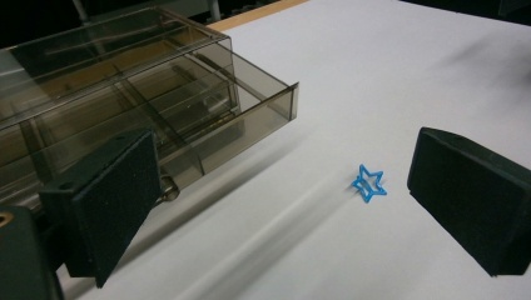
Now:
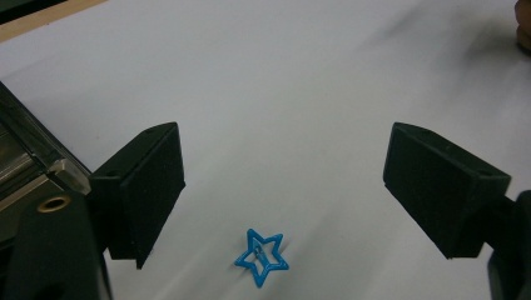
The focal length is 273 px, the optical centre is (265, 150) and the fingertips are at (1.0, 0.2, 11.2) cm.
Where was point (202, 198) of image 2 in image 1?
[328, 142]
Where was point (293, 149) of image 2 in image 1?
[384, 127]
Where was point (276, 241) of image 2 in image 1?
[378, 175]
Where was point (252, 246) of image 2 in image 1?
[362, 177]
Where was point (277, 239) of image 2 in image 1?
[378, 174]
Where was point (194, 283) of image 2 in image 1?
[322, 194]
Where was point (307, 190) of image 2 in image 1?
[397, 151]
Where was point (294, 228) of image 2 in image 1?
[390, 172]
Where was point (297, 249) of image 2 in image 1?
[392, 185]
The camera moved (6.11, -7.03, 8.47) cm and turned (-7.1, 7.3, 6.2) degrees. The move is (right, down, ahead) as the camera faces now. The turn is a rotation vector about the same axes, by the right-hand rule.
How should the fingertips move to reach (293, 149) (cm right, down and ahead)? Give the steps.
Match in image 1: (384, 127)
Lens distortion: small
With the camera's turn undone = (384, 127) rotated by (7.1, -7.3, -6.2) degrees = (342, 84)
Disparity in y = 84 - 149 = -65 px
Pixels from centre = 84 - 150 = -66 px
Depth = (focal length · move down - pixels from centre · move ahead) / disparity = (273 · (-7.03) - (-66) · 8.47) / (-65) = (-1919.19 - (-559.02)) / (-65) = -1360.17 / (-65) = 20.9 cm
Right of the camera = (x - centre x) · depth / focal length = (293 - 265) · 20.9 / 273 = 2.1 cm
Down from the camera = (y - centre y) · depth / focal length = (149 - 150) · 20.9 / 273 = -0.1 cm
Offset = (right, down, depth) - fingertips = (2.1, -0.1, 20.9) - (1.0, 0.2, 11.2) = (1.1, -0.3, 9.7) cm
Between the fingers? no
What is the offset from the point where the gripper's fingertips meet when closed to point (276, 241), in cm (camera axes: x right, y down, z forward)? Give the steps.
Match in image 1: (378, 175)
Lens distortion: small
With the camera's turn undone = (378, 175) rotated by (7.1, -7.3, -6.2) degrees = (339, 131)
Disparity in y = 131 - 241 = -110 px
Pixels from centre = 131 - 150 = -19 px
Depth = (focal length · move down - pixels from centre · move ahead) / disparity = (273 · (-7.03) - (-19) · 8.47) / (-110) = (-1919.19 - (-160.93)) / (-110) = -1758.26 / (-110) = 16.0 cm
Right of the camera = (x - centre x) · depth / focal length = (276 - 265) · 16.0 / 273 = 0.6 cm
Down from the camera = (y - centre y) · depth / focal length = (241 - 150) · 16.0 / 273 = 5.3 cm
Offset = (right, down, depth) - fingertips = (0.6, 5.3, 16.0) - (1.0, 0.2, 11.2) = (-0.4, 5.1, 4.8) cm
Between the fingers? no
